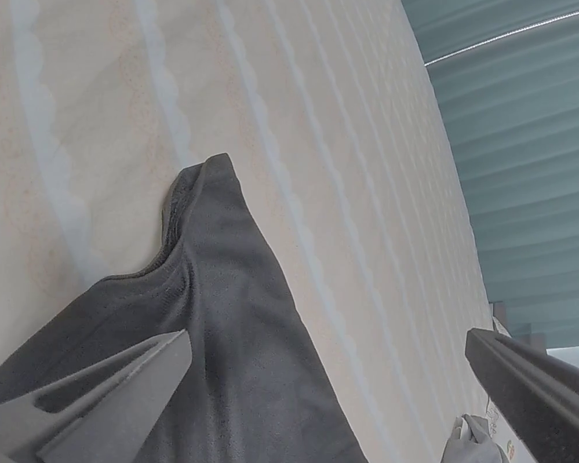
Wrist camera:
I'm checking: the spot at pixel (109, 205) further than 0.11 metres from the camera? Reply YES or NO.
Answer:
YES
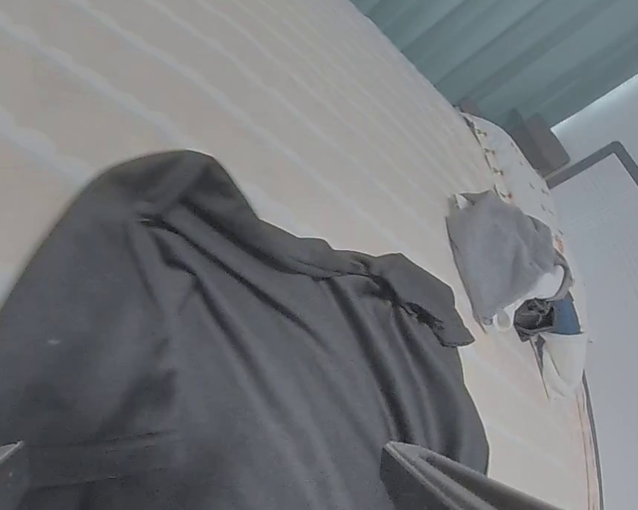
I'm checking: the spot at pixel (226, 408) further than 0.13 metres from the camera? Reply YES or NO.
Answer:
YES
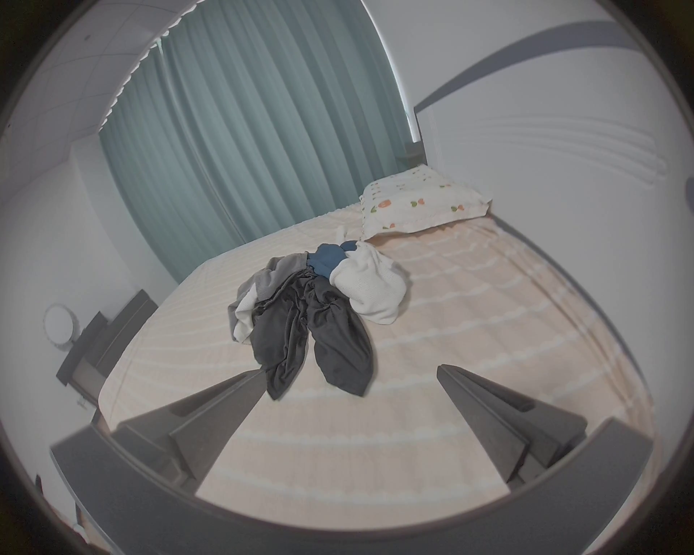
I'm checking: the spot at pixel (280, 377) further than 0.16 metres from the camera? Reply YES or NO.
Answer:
YES
